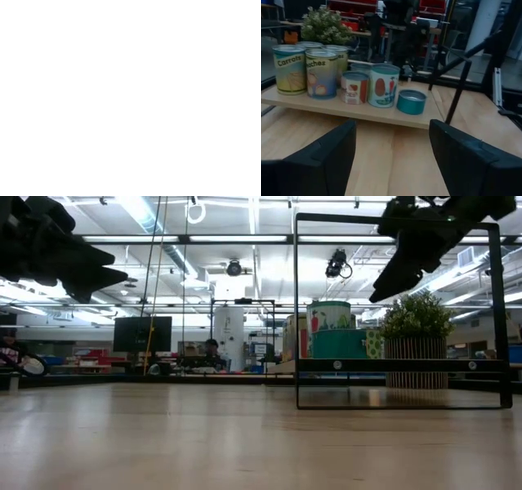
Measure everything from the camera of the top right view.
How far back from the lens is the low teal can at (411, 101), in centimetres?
Its depth is about 37.7 centimetres.
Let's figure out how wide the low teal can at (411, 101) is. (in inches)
I'd say 2.3 inches.
